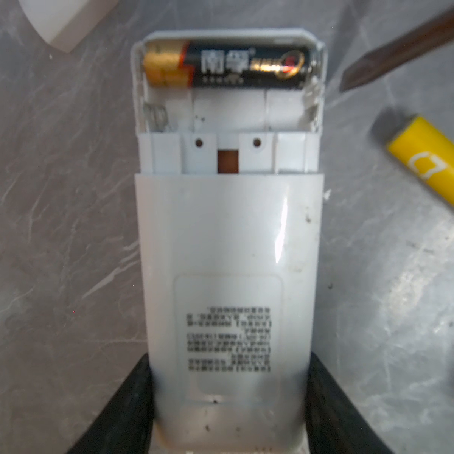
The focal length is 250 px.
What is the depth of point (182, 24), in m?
0.086
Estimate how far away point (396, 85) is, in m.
0.070
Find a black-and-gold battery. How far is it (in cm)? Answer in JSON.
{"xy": [179, 63], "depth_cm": 6.6}
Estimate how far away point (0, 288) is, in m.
0.154
